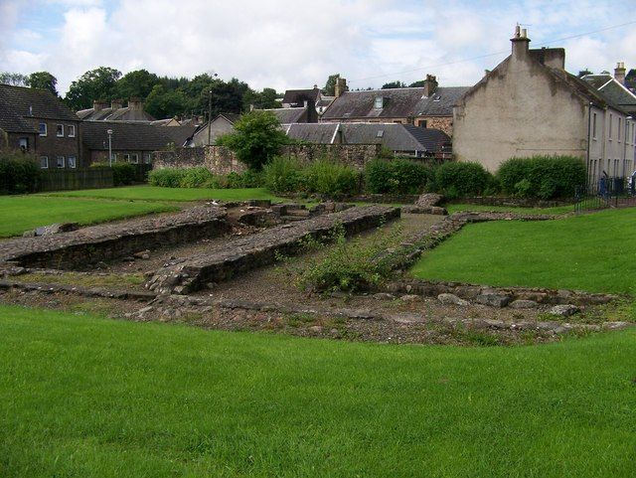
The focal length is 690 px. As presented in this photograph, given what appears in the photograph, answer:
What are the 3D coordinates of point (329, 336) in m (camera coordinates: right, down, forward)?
(0.16, 1.35, 9.57)

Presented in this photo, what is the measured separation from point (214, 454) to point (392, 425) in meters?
1.36

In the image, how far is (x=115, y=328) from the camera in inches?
352

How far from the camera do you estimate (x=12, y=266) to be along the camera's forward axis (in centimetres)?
1506

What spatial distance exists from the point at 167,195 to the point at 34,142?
21.1 metres

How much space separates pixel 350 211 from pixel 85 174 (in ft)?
96.8

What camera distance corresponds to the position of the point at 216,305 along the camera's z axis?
450 inches

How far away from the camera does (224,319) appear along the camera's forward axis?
10.6 metres

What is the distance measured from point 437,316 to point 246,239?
951cm

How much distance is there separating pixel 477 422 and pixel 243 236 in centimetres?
2043

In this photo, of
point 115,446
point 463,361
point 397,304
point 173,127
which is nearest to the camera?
point 115,446

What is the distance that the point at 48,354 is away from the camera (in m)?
7.08

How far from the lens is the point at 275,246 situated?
17234mm

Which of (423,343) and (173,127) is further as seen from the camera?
(173,127)

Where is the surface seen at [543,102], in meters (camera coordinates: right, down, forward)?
(12.00, -7.26, 36.88)

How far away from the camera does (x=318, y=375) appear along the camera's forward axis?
260 inches

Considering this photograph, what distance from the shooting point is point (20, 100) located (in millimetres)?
57281

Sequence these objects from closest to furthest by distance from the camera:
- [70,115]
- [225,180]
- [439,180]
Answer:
[439,180] → [225,180] → [70,115]

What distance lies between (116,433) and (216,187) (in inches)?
1668

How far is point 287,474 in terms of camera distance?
4.47 meters

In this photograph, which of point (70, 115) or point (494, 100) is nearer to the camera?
point (494, 100)

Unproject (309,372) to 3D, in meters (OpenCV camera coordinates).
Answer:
(-0.08, 1.29, 6.70)

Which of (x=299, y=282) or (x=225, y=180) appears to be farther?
(x=225, y=180)
